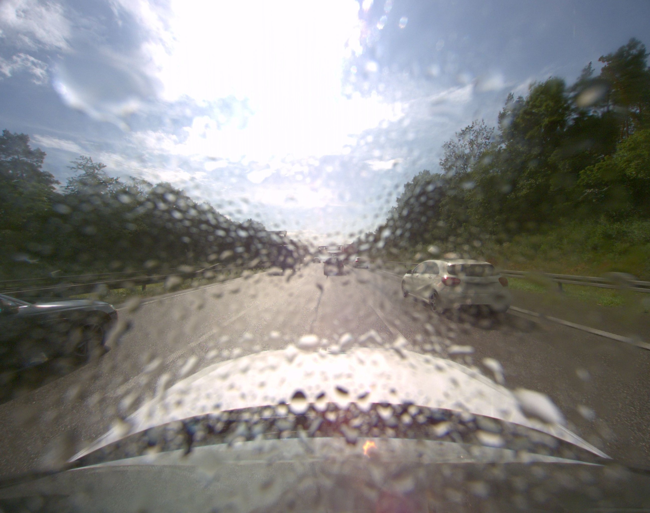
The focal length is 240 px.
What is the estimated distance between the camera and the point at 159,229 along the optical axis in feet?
166

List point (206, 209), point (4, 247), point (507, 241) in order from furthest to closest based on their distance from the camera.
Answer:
1. point (206, 209)
2. point (4, 247)
3. point (507, 241)

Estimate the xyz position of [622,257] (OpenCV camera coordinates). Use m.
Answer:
(12.42, 0.12, 10.30)

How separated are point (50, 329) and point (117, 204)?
4541 centimetres

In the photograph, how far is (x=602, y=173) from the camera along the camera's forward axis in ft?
38.1

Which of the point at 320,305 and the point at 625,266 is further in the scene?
the point at 625,266

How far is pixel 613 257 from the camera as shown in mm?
10921

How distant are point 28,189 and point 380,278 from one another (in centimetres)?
4510

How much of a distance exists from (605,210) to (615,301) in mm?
11917

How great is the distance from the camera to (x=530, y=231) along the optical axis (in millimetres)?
21910

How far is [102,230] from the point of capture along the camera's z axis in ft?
110

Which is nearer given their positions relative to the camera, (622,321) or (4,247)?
(622,321)

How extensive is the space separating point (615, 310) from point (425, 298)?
209 inches

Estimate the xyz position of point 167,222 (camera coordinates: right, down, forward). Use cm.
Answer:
(-3296, -657, 4954)

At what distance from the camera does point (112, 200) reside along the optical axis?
1424 inches

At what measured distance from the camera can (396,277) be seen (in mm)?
17343

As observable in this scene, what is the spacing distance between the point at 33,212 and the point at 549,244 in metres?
57.0

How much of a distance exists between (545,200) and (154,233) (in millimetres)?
62033

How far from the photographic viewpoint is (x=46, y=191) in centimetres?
3171

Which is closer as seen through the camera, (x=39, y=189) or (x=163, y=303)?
(x=163, y=303)

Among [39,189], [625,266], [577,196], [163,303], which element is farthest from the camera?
[39,189]

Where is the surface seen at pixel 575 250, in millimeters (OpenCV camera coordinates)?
(13369, -273, 13245)

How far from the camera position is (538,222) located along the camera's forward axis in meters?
19.1
